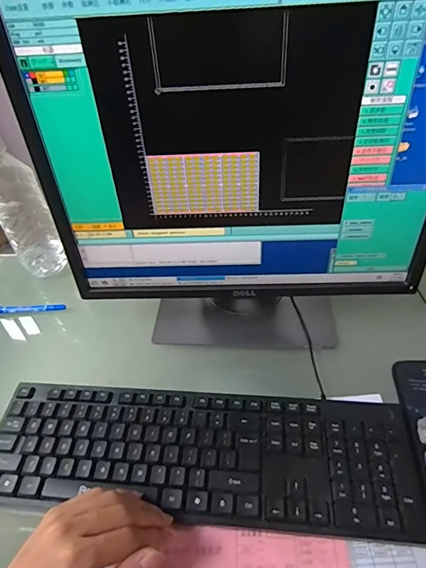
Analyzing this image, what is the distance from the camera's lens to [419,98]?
0.321m

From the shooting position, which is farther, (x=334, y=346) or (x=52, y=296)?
(x=52, y=296)

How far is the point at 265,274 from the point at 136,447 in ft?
0.757

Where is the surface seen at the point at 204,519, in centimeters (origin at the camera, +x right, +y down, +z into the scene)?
(-0.7, 21.4, 36.5)

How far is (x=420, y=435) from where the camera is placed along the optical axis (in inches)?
16.42

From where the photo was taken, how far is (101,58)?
1.021 ft

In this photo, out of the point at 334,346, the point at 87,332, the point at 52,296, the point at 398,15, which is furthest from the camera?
the point at 87,332

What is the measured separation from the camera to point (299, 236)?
0.418m

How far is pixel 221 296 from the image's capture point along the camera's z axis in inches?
22.17

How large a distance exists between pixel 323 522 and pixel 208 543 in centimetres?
10.5

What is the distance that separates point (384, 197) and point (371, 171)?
0.033 meters

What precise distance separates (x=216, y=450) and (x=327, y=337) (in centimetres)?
21.8

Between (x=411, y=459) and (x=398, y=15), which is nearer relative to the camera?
(x=398, y=15)

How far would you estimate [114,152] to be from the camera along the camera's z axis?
1.201 feet

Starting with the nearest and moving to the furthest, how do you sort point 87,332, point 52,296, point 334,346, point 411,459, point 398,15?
point 398,15, point 411,459, point 334,346, point 52,296, point 87,332

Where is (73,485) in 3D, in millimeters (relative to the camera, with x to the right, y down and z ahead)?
(-136, 196, 391)

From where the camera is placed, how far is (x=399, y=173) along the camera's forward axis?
36.5 cm

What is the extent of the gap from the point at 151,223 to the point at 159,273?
0.225 ft

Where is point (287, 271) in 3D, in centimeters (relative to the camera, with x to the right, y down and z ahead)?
(8.7, -1.5, 44.9)

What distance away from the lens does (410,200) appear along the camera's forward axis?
1.257 ft

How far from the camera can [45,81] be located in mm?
326

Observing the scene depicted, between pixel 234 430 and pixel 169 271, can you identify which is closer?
pixel 234 430

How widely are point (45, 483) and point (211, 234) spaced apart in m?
0.298
